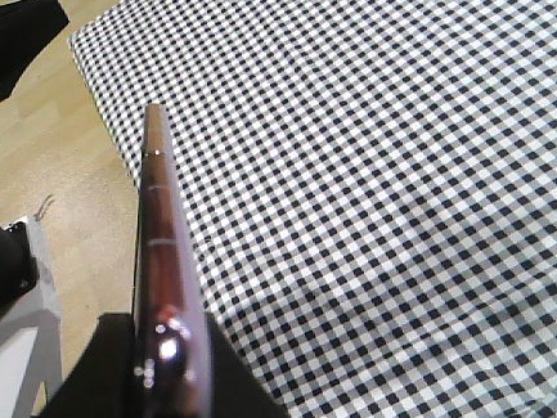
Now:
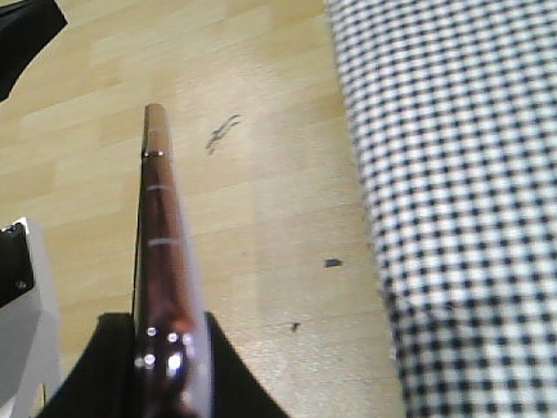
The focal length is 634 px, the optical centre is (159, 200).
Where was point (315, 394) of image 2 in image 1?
hidden
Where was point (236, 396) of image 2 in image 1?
on the gripper
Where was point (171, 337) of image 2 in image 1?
moved
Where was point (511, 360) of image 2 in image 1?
[254, 260]
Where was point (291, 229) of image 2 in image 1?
[120, 271]
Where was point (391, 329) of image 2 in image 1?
hidden
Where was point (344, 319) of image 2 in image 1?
hidden
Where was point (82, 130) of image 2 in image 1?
out of view
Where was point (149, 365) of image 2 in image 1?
moved
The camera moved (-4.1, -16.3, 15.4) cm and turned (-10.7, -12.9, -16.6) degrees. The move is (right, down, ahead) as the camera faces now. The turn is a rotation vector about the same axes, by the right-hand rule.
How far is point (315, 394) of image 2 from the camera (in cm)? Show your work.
In image 1: hidden, so can't triangulate
Depth by eye ≈ 119.3 cm
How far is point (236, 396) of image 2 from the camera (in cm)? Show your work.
In image 1: it moves with the camera, so can't triangulate
Depth by eye ≈ 8.6 cm
